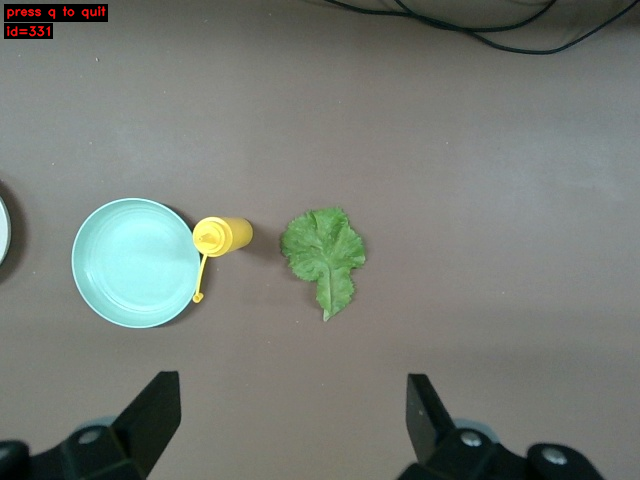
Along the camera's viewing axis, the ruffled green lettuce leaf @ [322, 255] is 58.4 centimetres out.
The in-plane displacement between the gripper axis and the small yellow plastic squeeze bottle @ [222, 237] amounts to 10.1 centimetres left and 3.1 centimetres up.
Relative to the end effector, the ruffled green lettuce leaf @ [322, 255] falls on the right.
